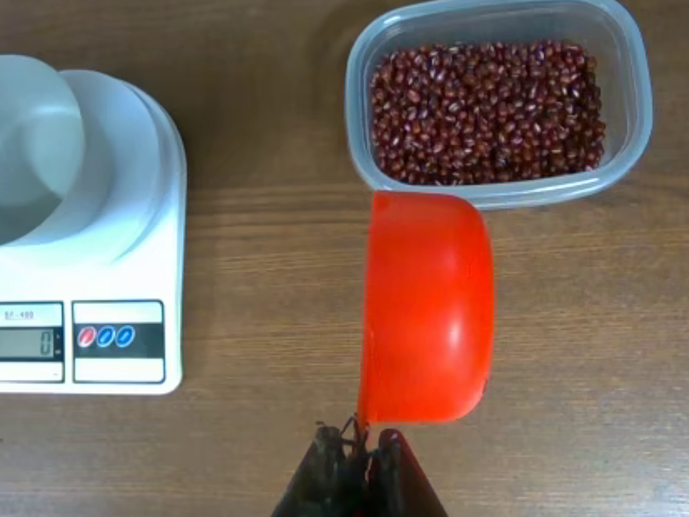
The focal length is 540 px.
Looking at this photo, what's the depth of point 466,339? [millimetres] Looks like 89mm.
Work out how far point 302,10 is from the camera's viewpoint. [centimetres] Around 40.2cm.
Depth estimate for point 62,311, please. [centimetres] Estimated at 37.6cm.
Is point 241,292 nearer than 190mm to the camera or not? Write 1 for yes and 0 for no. 0
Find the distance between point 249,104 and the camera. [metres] 0.398m or so.
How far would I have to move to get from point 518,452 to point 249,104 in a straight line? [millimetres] Around 299mm, point to point.
